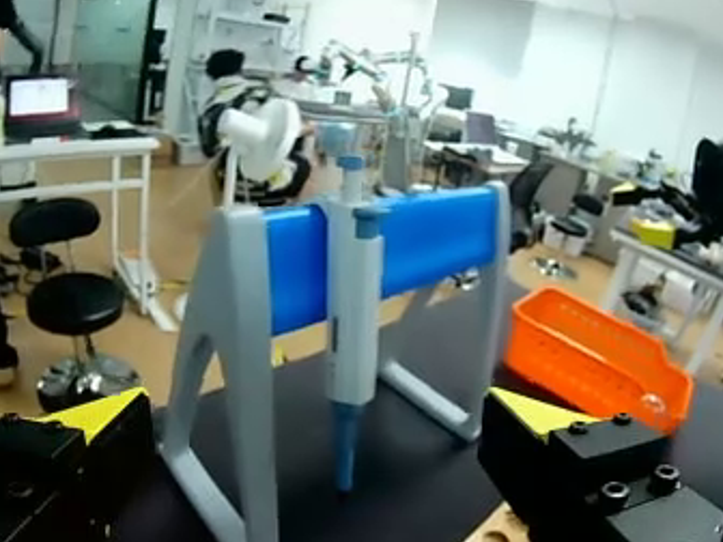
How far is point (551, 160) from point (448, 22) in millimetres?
3025

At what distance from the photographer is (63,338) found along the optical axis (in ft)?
5.045

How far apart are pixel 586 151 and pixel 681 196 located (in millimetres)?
4229

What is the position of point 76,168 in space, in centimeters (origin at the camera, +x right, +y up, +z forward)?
(-239.0, 82.8, 323.9)

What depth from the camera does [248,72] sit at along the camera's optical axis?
443.2cm

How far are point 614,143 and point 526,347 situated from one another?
4816 mm

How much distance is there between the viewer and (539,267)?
3155 mm

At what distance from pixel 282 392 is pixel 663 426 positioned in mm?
484

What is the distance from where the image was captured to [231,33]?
4.126m

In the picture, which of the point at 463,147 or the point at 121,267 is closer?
the point at 121,267

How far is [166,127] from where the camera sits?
14.450ft

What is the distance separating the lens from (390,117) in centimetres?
295.8

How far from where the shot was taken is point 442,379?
58.5cm

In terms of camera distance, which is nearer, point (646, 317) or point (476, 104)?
point (646, 317)

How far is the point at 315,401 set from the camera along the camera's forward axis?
1.641 feet

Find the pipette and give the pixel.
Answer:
(351, 315)

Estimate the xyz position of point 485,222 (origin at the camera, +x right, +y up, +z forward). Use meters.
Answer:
(0.113, 0.042, 0.405)

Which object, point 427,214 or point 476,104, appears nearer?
point 427,214
